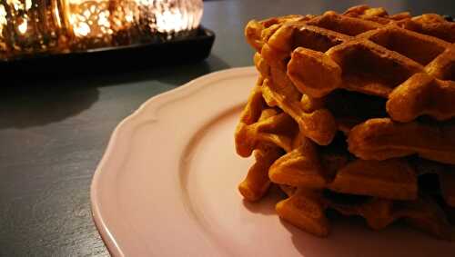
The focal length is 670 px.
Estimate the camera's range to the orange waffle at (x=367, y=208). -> Roughly 297 mm.
